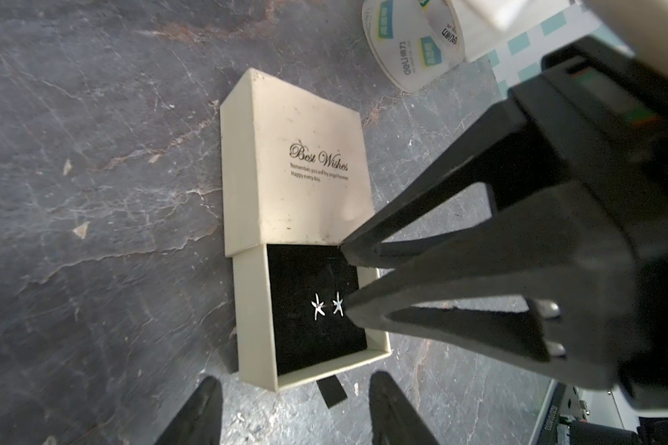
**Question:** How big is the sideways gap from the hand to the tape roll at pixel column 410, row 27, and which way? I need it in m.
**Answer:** Taken left-right from the claw, the tape roll at pixel column 410, row 27 is located 0.102 meters right.

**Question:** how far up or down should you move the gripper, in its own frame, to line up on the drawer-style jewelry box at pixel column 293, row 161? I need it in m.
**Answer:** The TCP, moving up or down in the tool frame to center on the drawer-style jewelry box at pixel column 293, row 161, needs to go 0.047 meters up.

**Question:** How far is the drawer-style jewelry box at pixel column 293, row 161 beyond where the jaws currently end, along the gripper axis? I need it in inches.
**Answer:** Along where the gripper points, the separation between its tips and the drawer-style jewelry box at pixel column 293, row 161 is 3.1 inches.

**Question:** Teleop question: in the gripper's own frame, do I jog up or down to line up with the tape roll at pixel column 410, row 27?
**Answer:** In the gripper frame, the vertical direction toward the tape roll at pixel column 410, row 27 is up.

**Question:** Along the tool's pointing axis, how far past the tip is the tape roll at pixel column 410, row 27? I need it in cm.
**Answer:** The axial distance from the jaws to the tape roll at pixel column 410, row 27 is 24.7 centimeters.

